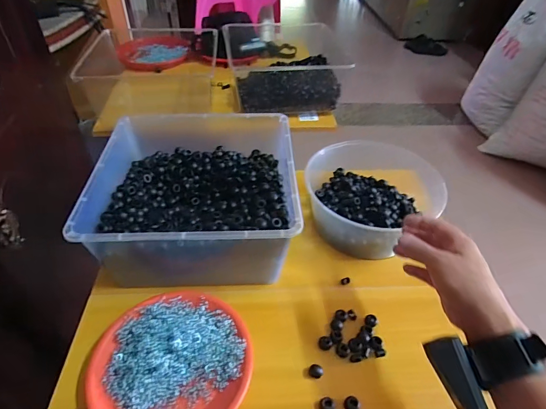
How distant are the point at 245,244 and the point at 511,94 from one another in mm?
1468

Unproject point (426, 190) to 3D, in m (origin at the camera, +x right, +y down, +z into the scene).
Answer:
(0.269, -0.025, 0.632)

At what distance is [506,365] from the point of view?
1.081 feet

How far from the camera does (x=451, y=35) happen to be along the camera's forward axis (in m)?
2.340

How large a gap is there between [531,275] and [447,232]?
1.507 meters

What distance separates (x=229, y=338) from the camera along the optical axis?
18.70 inches

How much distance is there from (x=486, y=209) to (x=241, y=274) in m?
1.489

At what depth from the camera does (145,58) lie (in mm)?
1113

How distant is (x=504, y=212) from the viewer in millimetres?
1589

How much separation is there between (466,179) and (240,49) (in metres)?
1.189

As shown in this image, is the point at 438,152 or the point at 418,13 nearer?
the point at 438,152

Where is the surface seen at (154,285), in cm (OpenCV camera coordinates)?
(-18.2, 12.4, 55.5)

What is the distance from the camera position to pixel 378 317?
1.706 feet

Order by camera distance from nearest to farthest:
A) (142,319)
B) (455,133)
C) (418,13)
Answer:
(142,319) < (455,133) < (418,13)

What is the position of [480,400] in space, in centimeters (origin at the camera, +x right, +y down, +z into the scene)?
(18.9, 17.9, 33.0)

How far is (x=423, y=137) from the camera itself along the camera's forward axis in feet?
5.440

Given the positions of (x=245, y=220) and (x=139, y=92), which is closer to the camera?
(x=245, y=220)

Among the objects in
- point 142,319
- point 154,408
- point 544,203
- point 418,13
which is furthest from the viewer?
point 418,13

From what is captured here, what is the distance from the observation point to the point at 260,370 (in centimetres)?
47.1

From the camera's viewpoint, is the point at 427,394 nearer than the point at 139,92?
Yes

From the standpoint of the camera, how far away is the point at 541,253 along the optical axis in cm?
151.6

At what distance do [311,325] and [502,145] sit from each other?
4.635 ft

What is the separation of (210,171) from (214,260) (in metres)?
0.176
